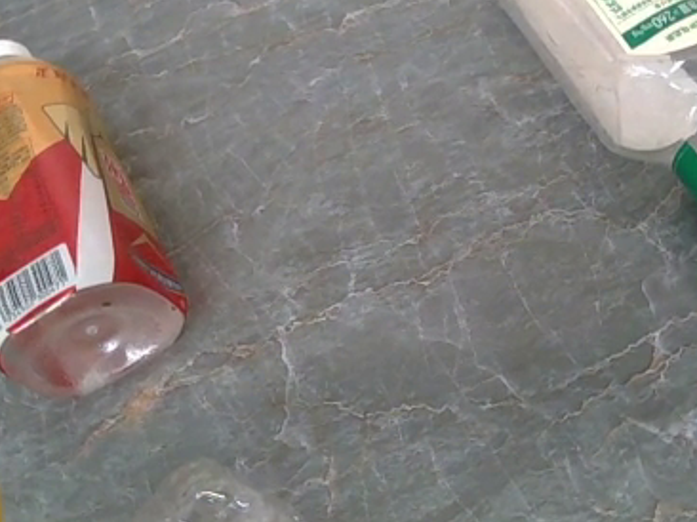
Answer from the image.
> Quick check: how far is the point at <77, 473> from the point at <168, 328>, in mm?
65
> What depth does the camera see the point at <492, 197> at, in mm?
301
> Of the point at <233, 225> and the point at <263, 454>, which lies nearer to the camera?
point at <263, 454>
